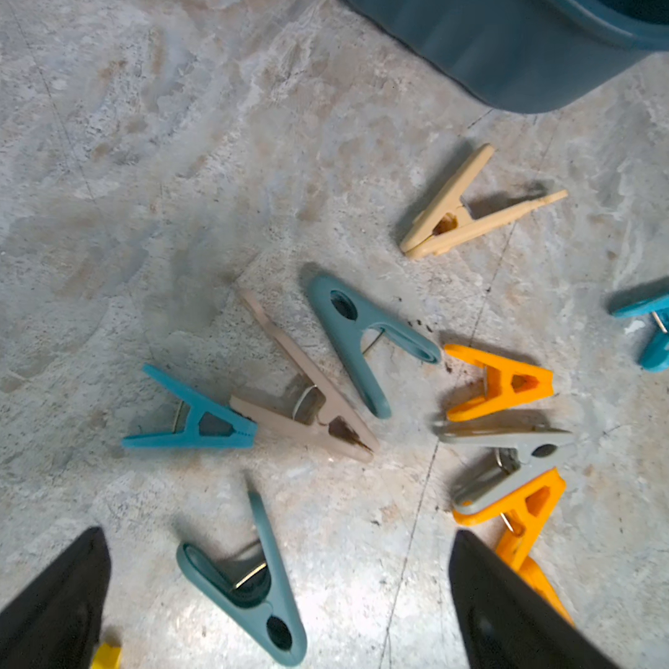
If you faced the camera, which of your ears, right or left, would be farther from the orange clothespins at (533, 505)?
right
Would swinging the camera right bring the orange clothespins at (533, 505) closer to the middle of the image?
yes
